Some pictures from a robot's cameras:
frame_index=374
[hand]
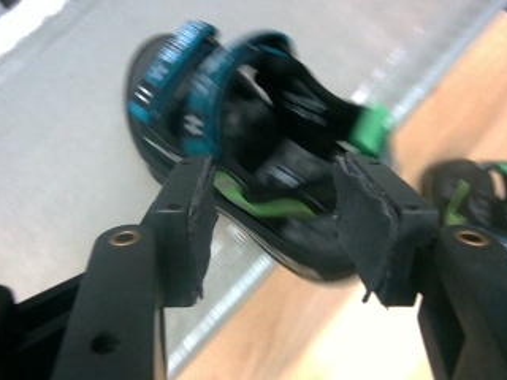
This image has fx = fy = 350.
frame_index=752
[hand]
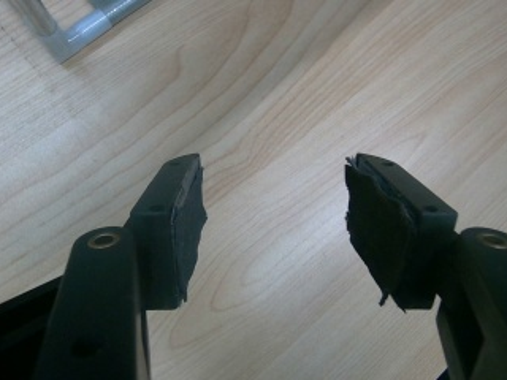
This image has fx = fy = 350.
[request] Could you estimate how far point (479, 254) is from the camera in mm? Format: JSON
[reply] {"result_mm": 68}
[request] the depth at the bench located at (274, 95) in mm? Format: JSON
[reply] {"result_mm": 210}
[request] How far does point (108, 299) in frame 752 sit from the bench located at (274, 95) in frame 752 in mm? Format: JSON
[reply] {"result_mm": 173}
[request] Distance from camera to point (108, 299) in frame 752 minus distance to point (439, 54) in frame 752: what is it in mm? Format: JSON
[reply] {"result_mm": -175}
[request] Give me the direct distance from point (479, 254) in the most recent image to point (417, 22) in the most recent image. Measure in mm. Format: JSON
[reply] {"result_mm": 218}
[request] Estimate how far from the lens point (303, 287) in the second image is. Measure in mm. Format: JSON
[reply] {"result_mm": 205}
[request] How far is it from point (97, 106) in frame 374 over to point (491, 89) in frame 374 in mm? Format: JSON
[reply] {"result_mm": 454}
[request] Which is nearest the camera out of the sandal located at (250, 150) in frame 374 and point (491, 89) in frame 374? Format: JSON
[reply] {"result": "sandal located at (250, 150) in frame 374"}
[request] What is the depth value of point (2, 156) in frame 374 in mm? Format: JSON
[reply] {"result_mm": 232}
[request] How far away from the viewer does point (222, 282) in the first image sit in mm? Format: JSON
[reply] {"result_mm": 207}
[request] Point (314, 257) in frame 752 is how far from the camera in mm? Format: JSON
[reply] {"result_mm": 208}
